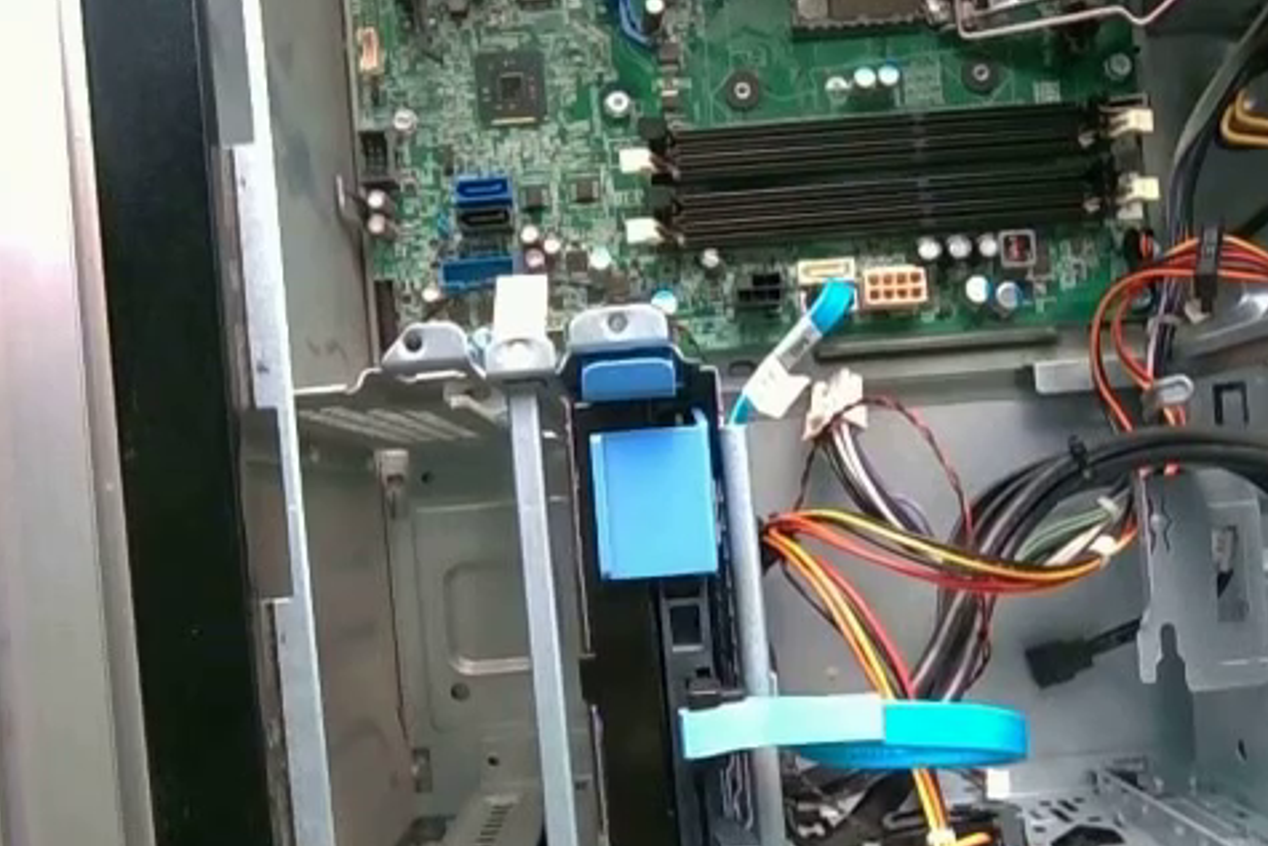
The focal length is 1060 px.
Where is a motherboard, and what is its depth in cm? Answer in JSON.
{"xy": [676, 78], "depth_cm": 32.9}
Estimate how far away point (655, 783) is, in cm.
19.2
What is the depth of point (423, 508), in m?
0.34
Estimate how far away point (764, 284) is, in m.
0.32
